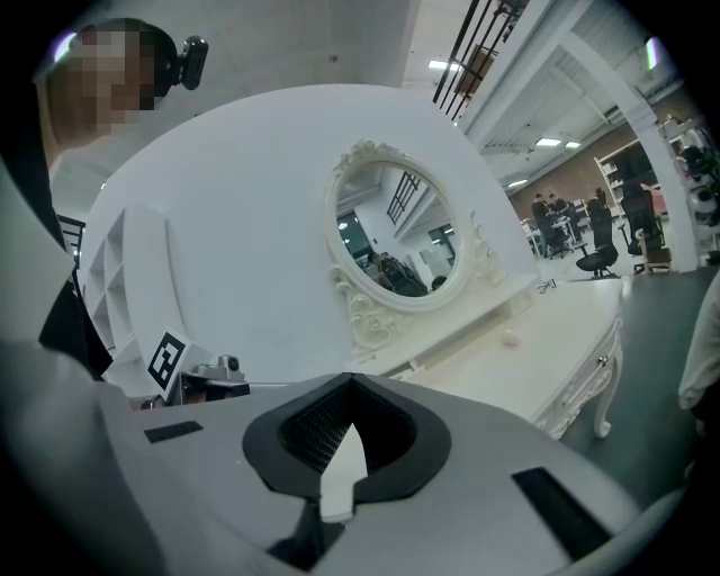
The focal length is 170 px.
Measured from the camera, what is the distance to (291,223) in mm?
603

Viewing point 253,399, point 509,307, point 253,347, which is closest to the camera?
point 253,399

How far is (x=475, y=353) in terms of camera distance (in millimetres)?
425

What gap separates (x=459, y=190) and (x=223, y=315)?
1088 millimetres

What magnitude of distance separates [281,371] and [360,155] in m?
0.89

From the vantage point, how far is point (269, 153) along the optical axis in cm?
61.3

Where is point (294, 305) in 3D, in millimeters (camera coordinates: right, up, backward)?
(-236, -64, -590)

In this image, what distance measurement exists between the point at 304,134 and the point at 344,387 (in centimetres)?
98.0

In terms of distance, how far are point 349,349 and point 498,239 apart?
2.527ft

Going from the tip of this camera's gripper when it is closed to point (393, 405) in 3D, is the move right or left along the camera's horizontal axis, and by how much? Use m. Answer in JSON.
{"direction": "right", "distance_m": 0.022}

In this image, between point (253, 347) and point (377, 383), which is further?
point (253, 347)

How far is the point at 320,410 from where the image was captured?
74mm

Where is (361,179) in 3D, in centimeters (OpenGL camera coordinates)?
(0.9, 43.9, -61.7)

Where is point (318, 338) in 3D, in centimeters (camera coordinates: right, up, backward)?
(-14.5, -18.0, -58.6)

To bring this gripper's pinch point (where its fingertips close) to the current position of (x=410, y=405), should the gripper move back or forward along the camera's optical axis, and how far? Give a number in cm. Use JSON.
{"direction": "back", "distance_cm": 4.2}

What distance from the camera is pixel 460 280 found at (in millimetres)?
569

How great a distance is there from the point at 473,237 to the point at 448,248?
0.11 meters

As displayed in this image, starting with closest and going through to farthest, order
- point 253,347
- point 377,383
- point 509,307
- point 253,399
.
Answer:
point 253,399 → point 377,383 → point 509,307 → point 253,347

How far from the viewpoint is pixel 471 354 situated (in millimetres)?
429

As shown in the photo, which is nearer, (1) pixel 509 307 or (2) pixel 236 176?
(1) pixel 509 307

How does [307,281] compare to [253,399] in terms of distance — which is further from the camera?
[307,281]

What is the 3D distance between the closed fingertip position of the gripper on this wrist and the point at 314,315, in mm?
510

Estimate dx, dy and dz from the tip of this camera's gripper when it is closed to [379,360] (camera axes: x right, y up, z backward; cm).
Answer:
(6.7, -16.2, -36.9)

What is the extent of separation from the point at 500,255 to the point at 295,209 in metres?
0.85

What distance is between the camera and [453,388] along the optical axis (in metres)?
0.34

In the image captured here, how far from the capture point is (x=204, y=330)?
1.835ft

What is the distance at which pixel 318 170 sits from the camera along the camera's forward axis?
2.004ft
